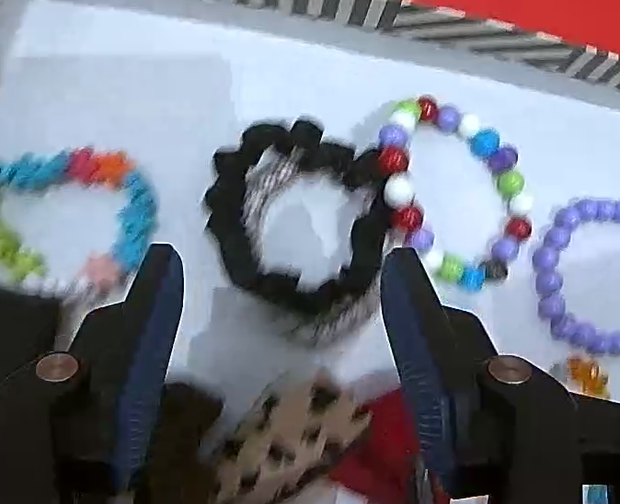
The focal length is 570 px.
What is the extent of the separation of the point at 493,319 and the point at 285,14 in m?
0.13

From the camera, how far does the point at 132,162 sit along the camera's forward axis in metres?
0.18

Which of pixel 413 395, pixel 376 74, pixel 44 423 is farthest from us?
pixel 376 74

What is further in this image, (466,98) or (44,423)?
(466,98)

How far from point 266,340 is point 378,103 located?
9.4cm

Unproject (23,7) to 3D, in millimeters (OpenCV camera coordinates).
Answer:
(-113, -91, 186)

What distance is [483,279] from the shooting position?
0.19 m

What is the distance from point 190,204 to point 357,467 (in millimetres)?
103

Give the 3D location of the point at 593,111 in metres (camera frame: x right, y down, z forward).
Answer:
(0.120, -0.053, 0.212)

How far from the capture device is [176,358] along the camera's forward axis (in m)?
0.18

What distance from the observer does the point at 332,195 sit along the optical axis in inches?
7.69

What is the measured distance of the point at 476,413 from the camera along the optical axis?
80mm

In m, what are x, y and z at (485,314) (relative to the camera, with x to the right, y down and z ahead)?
(0.062, 0.024, 0.196)

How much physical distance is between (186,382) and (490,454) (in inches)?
4.30

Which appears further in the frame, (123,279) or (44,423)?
(123,279)

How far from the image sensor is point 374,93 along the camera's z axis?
0.20m

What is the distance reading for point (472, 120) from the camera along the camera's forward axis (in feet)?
0.66

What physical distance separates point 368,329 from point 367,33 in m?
0.10

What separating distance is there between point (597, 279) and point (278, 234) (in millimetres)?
125

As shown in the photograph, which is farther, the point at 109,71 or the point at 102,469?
the point at 109,71

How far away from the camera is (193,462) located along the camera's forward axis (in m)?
0.14

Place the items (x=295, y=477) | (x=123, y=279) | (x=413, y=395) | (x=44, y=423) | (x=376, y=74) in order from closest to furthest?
(x=44, y=423), (x=413, y=395), (x=295, y=477), (x=123, y=279), (x=376, y=74)

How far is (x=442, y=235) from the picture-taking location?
0.20m
